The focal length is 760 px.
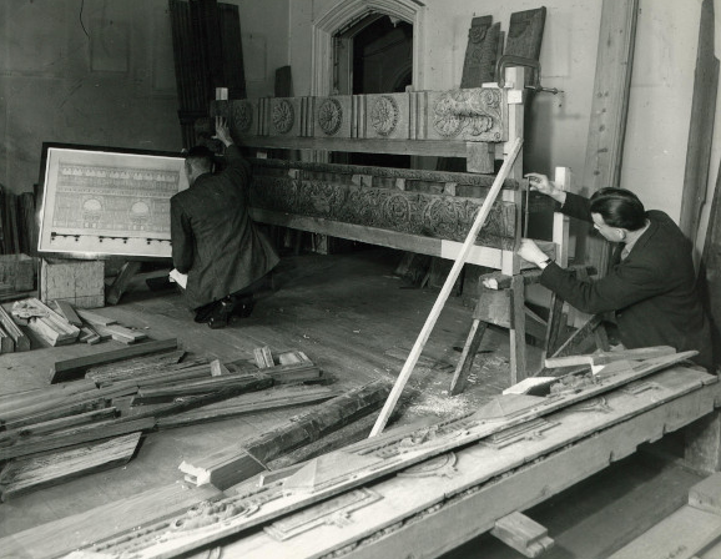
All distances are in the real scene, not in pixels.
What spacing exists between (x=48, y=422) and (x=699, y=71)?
15.3 feet

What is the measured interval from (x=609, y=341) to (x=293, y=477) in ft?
11.0

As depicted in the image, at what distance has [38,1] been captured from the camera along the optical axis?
8340 millimetres

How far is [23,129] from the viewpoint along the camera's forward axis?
333 inches

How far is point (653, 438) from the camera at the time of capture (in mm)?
3418

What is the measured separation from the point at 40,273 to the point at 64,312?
642 millimetres

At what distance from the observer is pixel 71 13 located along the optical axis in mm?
8521

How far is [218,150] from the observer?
7.84 metres

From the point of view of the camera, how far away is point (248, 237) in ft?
20.5

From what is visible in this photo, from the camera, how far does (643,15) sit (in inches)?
227

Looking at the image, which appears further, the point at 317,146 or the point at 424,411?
the point at 317,146

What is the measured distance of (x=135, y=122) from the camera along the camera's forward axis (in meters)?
9.07

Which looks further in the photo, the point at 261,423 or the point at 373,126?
the point at 373,126

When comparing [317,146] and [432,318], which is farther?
[317,146]

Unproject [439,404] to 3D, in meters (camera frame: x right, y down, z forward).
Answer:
(0.47, 0.74, 4.53)

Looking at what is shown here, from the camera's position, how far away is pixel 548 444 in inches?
115

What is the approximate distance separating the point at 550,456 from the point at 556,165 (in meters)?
4.15

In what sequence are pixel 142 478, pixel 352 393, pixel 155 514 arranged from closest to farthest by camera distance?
1. pixel 155 514
2. pixel 142 478
3. pixel 352 393

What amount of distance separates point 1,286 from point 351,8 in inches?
194

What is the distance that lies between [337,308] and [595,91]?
281cm

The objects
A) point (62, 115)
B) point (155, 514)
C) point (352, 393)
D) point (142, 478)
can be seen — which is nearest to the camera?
point (155, 514)

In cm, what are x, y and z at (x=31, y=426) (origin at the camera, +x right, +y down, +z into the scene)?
(-169, 75, 392)

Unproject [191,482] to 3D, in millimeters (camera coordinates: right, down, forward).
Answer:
(-725, 870, 3275)
